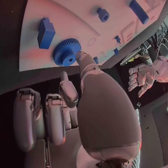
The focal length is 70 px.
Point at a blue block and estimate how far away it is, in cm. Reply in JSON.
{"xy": [45, 32], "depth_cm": 5.7}
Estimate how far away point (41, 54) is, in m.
0.11
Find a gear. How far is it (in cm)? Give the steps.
Pixel: (66, 51)
Endpoints: (59, 65), (72, 38)
Apparent size = √((72 - 59)² + (65 - 38)²) = 30 px
Actual size ≈ 5.3 cm
Depth = focal length × actual size / apparent size = 70 × 5.3 / 30 = 12.4 cm
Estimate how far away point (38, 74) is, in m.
0.16
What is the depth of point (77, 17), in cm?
8.3
